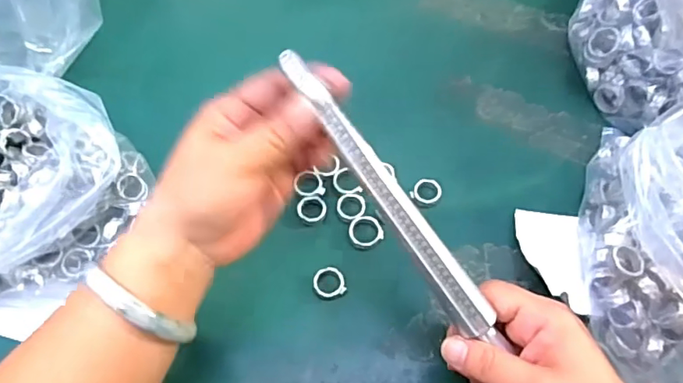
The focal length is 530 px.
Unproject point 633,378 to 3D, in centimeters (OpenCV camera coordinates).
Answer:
(18.0, 11.6, 32.6)

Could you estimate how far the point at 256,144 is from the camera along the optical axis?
0.262 meters

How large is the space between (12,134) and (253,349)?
22.3 cm

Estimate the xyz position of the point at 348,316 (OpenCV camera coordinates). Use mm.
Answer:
(4, 84, 356)

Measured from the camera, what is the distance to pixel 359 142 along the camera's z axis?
27.4 cm

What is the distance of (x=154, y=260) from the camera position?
0.865 ft

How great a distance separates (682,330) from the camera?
33.1 cm

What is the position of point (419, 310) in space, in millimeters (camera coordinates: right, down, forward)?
(53, 81, 357)

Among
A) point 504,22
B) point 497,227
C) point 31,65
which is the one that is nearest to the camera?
point 497,227

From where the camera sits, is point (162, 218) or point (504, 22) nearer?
point (162, 218)

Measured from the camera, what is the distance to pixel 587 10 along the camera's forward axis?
17.48 inches

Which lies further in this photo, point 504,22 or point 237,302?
point 504,22

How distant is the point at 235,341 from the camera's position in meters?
0.350

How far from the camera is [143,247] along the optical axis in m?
0.265

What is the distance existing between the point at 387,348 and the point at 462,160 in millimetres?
159

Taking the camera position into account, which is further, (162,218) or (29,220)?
(29,220)

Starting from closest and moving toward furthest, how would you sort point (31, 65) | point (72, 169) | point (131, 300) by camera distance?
point (131, 300), point (72, 169), point (31, 65)

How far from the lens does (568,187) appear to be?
0.396 metres

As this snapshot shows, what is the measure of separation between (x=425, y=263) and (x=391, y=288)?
0.087m

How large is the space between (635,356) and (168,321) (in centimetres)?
27.9

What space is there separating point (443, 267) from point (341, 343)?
0.341 ft

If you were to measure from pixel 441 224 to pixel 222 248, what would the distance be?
17.6 cm

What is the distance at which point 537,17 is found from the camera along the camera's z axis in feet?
1.556
